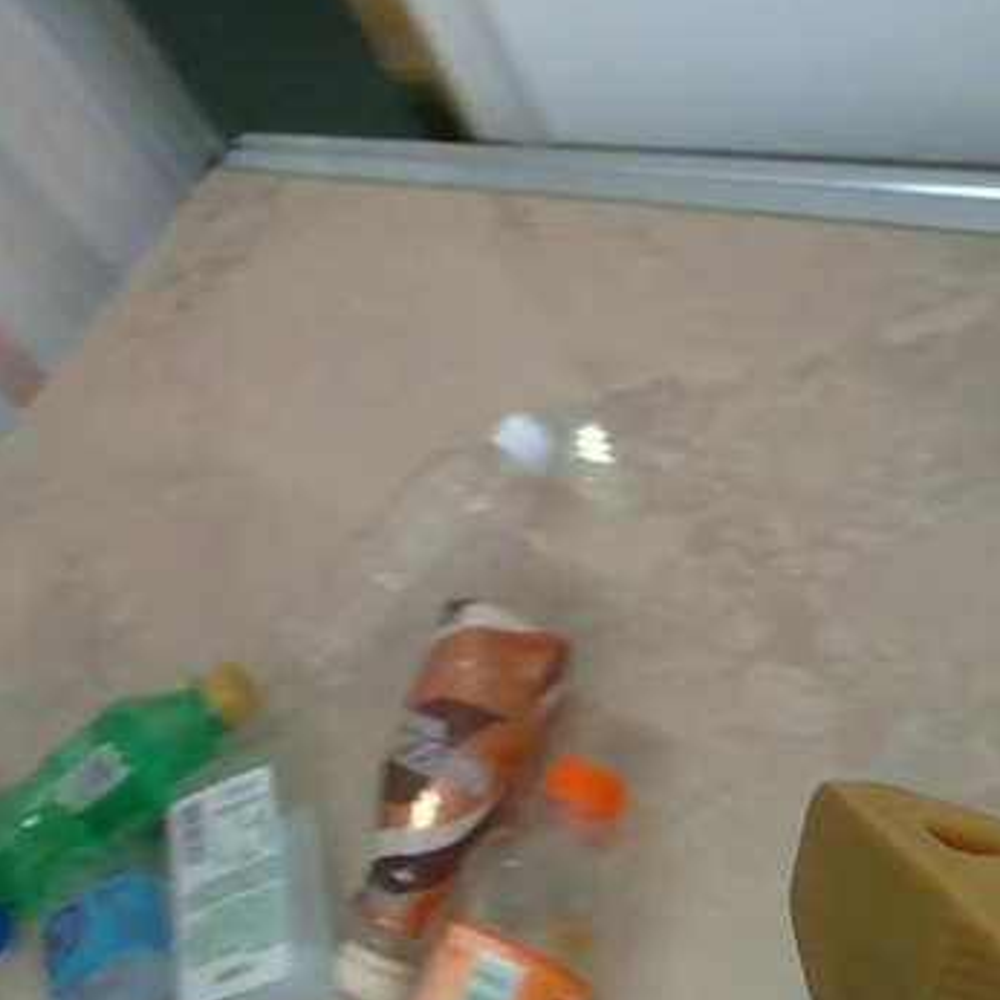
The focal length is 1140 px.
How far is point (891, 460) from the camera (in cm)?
50.0
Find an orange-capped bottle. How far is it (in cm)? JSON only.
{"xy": [501, 966], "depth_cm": 39.2}
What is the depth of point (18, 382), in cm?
93.3
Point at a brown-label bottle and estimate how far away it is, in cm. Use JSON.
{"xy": [455, 778], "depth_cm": 45.3}
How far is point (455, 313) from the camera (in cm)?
69.6
